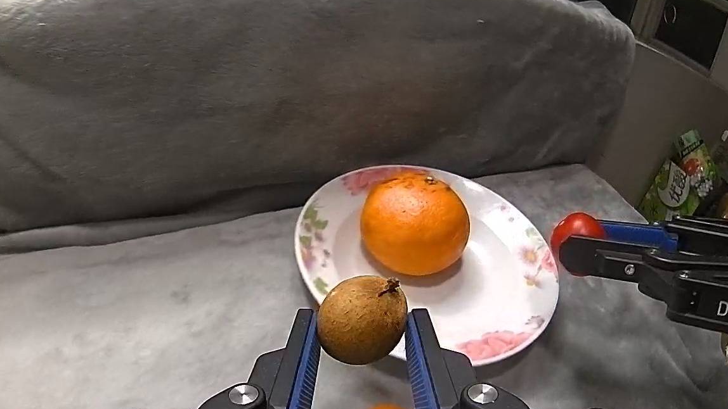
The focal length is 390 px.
Question: In the sentence 'the small brown fruit at (361, 318) is ___ than the orange at (414, 223)', which word makes the sentence true, bigger or smaller?
Answer: smaller

Question: Suppose the small brown fruit at (361, 318) and the orange at (414, 223) were aligned directly in front of the lens, one behind the other. Which would be hidden, the small brown fruit at (361, 318) or the orange at (414, 223)?
Answer: the orange

Question: If both were moved onto an empty tray, which would take up less of its surface, the small brown fruit at (361, 318) or the orange at (414, 223)?
Answer: the small brown fruit

Question: If the small brown fruit at (361, 318) and the orange at (414, 223) were lined up directly in front of the lens without changing how far each is from it, which would stay fully visible, the orange at (414, 223) or the small brown fruit at (361, 318)?
Answer: the small brown fruit

